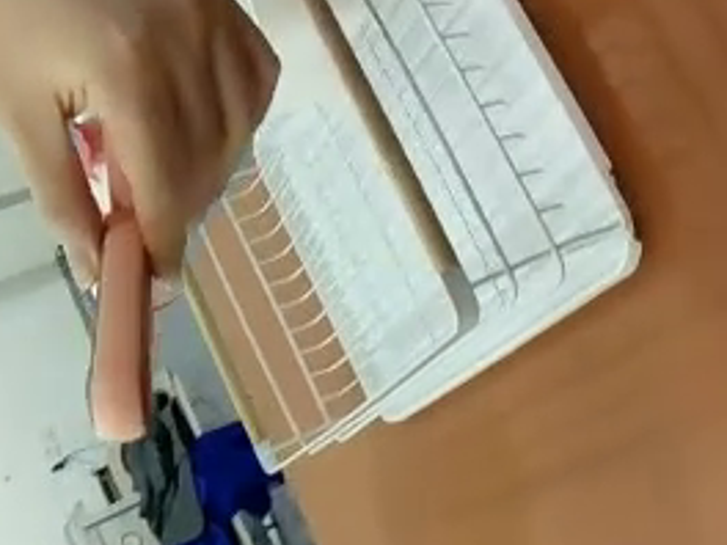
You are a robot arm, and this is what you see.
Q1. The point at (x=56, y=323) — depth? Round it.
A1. 5.54 meters.

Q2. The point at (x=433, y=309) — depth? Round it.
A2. 0.82 meters.

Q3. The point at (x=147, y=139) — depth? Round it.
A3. 0.35 meters.

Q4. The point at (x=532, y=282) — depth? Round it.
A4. 0.69 meters.

